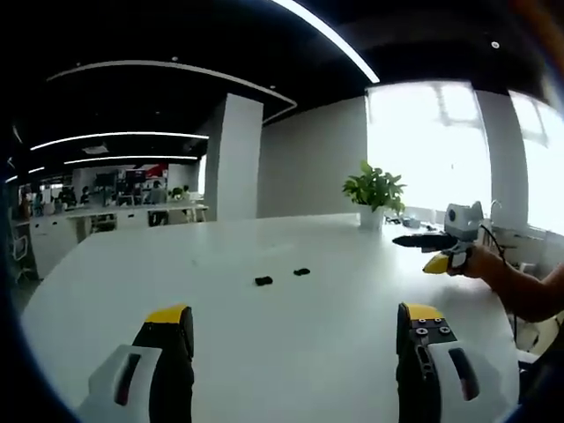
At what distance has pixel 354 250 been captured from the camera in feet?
1.751

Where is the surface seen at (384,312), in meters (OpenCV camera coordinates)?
(0.135, 0.130, 0.222)

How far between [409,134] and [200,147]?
5214 millimetres

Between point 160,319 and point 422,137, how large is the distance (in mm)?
2657

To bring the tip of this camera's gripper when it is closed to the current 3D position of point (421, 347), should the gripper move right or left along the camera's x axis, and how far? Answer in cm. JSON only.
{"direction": "right", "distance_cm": 6.1}

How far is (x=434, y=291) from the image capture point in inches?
10.21

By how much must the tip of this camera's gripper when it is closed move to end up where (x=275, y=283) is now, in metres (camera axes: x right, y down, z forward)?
(-0.024, 0.057, 0.194)

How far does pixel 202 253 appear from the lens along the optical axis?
0.440 m

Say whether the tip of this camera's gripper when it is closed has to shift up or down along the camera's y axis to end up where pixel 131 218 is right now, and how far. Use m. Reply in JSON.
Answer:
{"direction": "up", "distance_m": 0.086}

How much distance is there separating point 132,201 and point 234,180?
6.137 feet

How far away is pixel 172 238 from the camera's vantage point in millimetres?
550

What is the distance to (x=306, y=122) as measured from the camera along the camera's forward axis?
2902 mm

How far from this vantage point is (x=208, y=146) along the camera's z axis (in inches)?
100.75

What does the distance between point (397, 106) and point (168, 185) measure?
18.817 ft

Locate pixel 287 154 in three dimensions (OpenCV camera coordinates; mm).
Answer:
(-52, -1222, 3230)

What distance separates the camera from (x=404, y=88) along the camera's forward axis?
1.746 metres

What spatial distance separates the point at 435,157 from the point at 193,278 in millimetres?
2532

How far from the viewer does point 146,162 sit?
4.328 meters

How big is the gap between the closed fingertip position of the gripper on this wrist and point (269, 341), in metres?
0.095

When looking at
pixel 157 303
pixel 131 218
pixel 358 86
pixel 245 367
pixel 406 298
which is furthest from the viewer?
pixel 358 86

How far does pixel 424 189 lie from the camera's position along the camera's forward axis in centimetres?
182.2

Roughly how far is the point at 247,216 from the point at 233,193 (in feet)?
1.360

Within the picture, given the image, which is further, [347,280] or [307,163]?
[307,163]

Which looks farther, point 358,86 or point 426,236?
point 358,86

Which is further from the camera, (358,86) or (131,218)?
(358,86)

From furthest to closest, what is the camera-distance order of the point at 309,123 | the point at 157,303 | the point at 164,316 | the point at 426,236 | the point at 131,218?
the point at 309,123 → the point at 131,218 → the point at 426,236 → the point at 157,303 → the point at 164,316

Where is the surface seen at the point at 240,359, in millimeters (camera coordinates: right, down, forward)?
(-49, 133, 140)
